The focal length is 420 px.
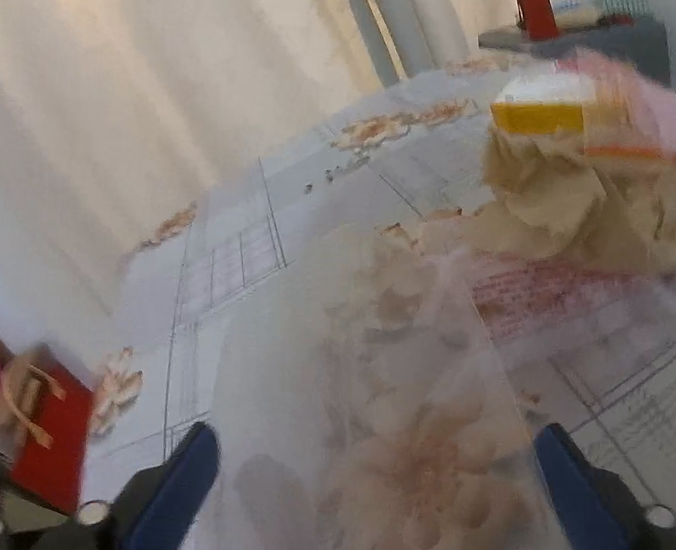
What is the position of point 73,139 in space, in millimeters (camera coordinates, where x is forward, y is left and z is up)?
(916, 722, 386)

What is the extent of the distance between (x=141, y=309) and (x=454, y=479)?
28.9 centimetres

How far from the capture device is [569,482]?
0.074 m

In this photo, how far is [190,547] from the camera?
0.135 meters

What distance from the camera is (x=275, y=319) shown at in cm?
23.1

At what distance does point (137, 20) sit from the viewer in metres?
0.802

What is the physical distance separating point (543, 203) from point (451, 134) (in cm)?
21.8

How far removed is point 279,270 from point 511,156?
166mm

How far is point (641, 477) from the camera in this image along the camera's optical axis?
91 millimetres

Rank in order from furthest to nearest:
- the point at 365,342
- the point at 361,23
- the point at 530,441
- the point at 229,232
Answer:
the point at 361,23 → the point at 229,232 → the point at 365,342 → the point at 530,441

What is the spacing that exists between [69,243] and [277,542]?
1240 millimetres

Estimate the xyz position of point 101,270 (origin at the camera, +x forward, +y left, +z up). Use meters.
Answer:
(1.124, 0.730, 0.031)

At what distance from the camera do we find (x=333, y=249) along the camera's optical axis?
26.2 centimetres

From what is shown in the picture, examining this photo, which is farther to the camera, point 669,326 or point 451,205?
point 451,205

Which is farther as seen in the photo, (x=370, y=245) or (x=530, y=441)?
(x=370, y=245)

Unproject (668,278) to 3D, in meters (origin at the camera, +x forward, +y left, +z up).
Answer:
(0.140, -0.145, 0.003)

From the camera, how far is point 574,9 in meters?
0.850

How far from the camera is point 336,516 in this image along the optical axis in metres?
0.127

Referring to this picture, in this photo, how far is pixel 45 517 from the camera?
63.2 cm

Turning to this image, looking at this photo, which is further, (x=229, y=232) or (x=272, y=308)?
(x=229, y=232)

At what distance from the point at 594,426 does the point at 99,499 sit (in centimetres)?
24.2

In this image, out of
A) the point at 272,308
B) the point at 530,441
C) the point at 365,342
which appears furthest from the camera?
the point at 272,308

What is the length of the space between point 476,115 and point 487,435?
31.6cm
